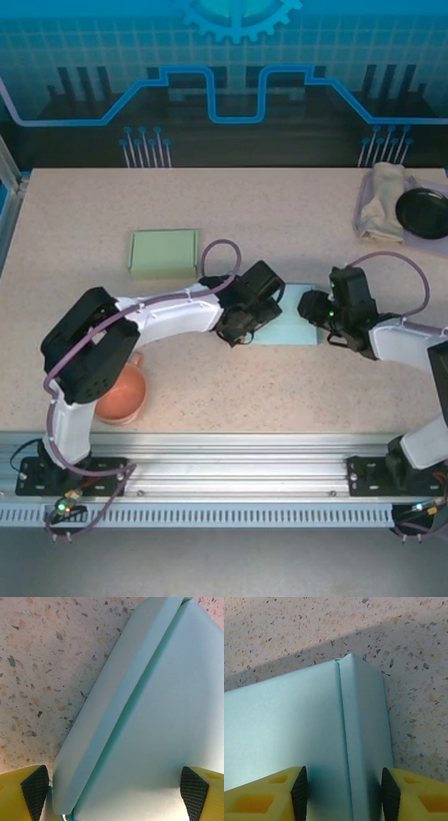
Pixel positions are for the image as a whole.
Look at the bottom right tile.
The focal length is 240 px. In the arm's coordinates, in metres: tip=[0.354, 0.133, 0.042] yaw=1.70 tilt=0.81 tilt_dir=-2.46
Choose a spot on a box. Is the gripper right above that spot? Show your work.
Box: at (249, 726)
Going straight down, the gripper lands at: (345, 780)
Offset right in the picture ≈ -0.050 m
Offset up in the picture ≈ 0.023 m
Picture right, in the arm's axes = (cos(yaw), sin(yaw)) = (cos(1.70), sin(1.70)) = (-0.129, 0.992)
Picture up, in the arm's axes = (-sin(yaw), cos(yaw)) = (-0.992, -0.129)
Move = offset right × picture right + offset up × picture up = -0.050 × (-0.129, 0.992) + 0.023 × (-0.992, -0.129) = (-0.016, -0.053) m
Goal = tip + move = (0.354, 0.133) + (-0.016, -0.053) = (0.338, 0.080) m
Distance to move = √((-0.016)² + (-0.053)²) = 0.055 m
Lined up (within 0.02 m)? 0.055 ≥ 0.02, so no
